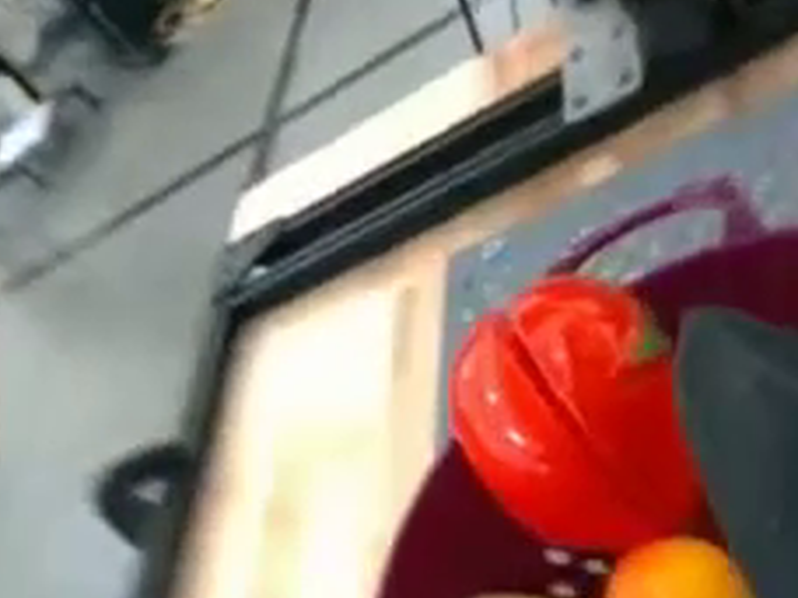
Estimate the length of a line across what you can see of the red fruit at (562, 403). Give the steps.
Physical span ≈ 5.3 cm
Edges: (534, 283), (597, 549)
Apparent span = √((597 − 534)² + (549 − 283)²) = 273 px
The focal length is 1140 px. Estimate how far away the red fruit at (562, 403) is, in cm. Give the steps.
Depth = focal length × physical span / apparent span = 1140 × 5.3 / 273 = 22.1 cm
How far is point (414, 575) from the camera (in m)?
0.241
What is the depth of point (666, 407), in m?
0.212
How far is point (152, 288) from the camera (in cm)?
333.4
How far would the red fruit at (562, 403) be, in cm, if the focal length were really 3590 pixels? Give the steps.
Depth = focal length × physical span / apparent span = 3590 × 5.3 / 273 = 69.7 cm
